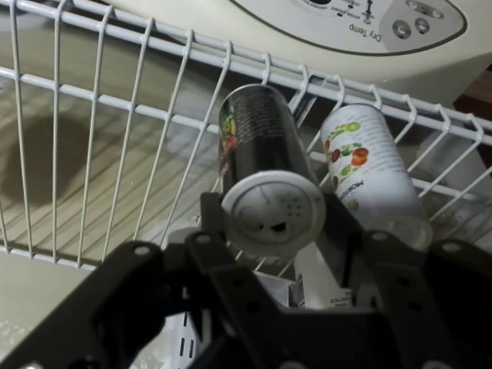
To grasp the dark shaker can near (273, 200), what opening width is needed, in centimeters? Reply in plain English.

About 3.5 centimetres across.

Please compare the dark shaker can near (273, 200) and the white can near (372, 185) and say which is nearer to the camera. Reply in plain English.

Going with the dark shaker can.

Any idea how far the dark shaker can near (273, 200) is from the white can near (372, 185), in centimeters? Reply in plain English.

They're about 8.5 centimetres apart.

